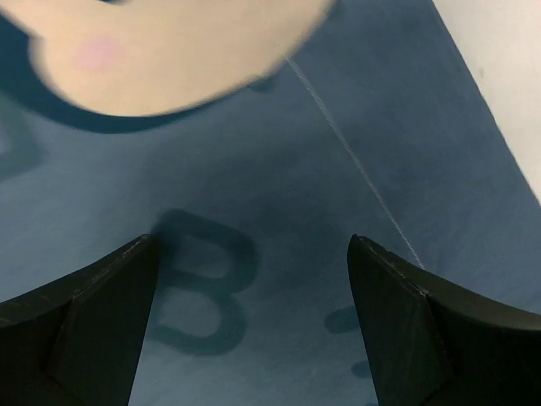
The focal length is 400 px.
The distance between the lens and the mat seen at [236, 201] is 6.0 inches.
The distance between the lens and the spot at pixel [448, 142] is 6.1 inches.
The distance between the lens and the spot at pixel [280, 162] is 5.9 inches.
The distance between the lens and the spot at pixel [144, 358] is 6.5 inches.
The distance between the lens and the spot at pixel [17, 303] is 3.2 inches.
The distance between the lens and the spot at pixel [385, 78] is 5.8 inches.
